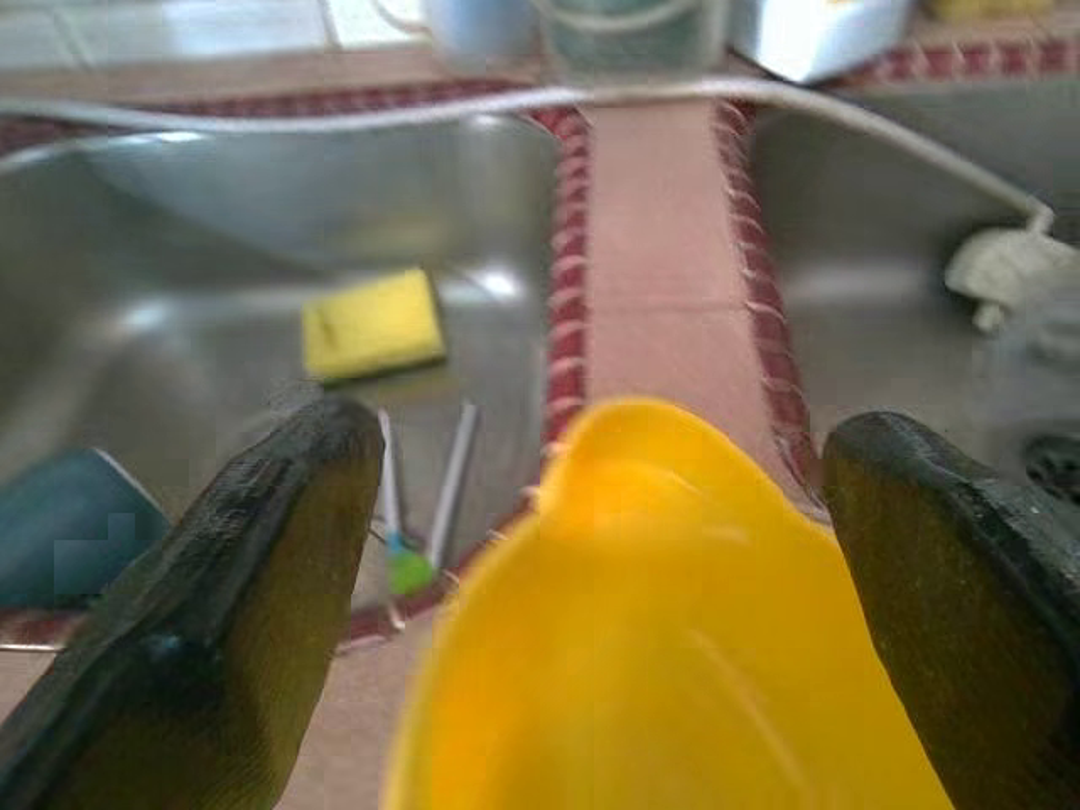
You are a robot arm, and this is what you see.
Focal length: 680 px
The sponge at <373, 328> — real length? No need to be exact.
10 cm
From where the camera stands, is the sponge at <373, 328> or the drain closer?
The drain
So how far away from us is the yellow bowl in this picture? No need to be exact.
12 cm
